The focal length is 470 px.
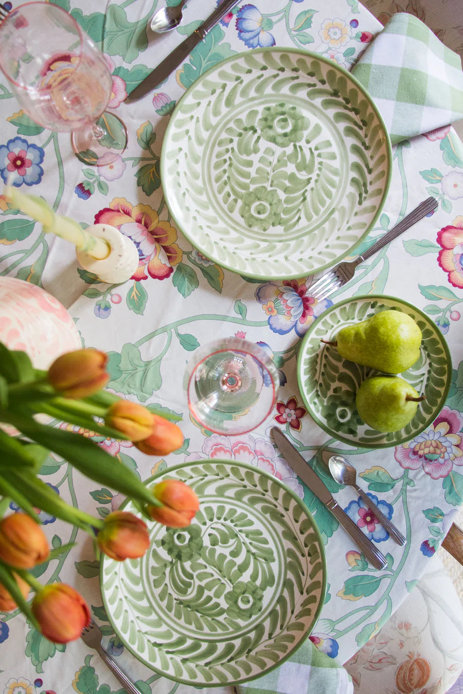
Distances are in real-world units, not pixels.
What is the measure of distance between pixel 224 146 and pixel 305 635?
74 centimetres

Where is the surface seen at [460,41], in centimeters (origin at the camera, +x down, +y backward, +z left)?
(-78, -121, -58)

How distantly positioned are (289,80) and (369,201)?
23cm

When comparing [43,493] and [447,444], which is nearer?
[43,493]

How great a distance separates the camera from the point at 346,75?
71 centimetres

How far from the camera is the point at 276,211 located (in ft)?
2.46

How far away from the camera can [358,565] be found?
0.73 meters

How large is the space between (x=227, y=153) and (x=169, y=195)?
12 cm

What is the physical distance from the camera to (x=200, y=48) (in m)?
0.77

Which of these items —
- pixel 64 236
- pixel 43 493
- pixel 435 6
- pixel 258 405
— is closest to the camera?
pixel 43 493

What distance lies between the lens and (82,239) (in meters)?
0.52

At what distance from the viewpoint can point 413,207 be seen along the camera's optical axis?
2.49ft

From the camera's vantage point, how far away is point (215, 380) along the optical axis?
2.46 feet

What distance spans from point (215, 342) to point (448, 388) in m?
0.35

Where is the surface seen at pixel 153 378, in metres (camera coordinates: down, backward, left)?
(0.05, -0.74, 0.12)

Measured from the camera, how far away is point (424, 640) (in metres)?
1.01

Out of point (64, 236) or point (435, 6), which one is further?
point (435, 6)

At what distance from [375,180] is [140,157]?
373 mm

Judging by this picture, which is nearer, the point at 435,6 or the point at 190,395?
the point at 190,395

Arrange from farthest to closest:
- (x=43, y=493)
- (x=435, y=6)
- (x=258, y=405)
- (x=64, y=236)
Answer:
(x=435, y=6) > (x=258, y=405) > (x=64, y=236) > (x=43, y=493)

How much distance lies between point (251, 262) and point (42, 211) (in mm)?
420

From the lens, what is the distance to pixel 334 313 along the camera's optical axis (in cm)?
73

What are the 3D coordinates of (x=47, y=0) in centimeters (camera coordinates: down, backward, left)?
(-56, -77, 30)
